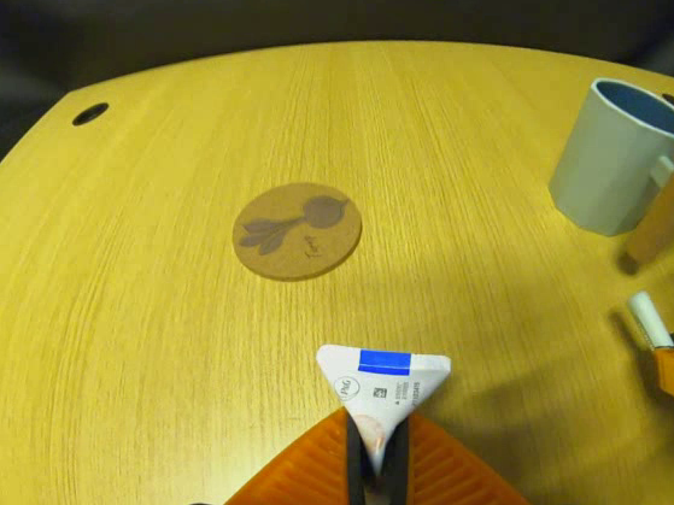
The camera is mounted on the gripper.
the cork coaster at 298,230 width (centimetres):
8
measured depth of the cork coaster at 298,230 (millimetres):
213
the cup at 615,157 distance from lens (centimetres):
17
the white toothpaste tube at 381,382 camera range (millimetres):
130
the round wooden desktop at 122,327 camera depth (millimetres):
174
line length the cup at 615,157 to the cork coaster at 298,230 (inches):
7
